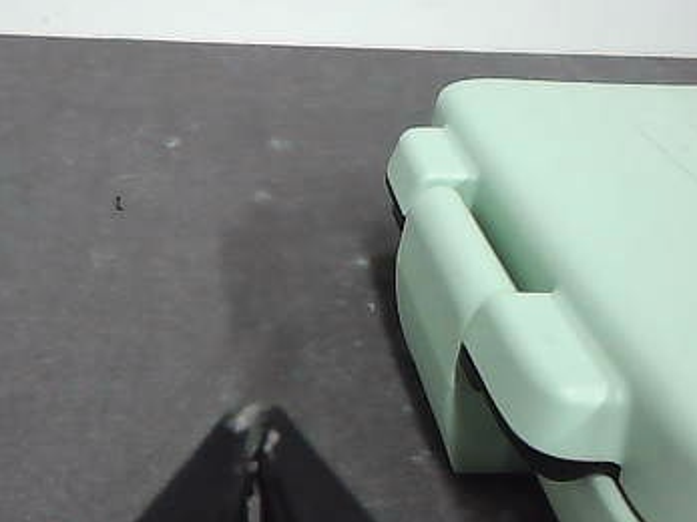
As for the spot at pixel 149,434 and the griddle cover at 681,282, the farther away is the spot at pixel 149,434.
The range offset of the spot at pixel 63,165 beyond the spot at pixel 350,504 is 390 mm.
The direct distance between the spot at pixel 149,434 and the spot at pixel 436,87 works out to 411 mm.
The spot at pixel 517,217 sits 310 mm from the camera.
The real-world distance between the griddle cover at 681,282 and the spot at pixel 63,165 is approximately 333 mm.
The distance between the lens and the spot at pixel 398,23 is 729 mm.
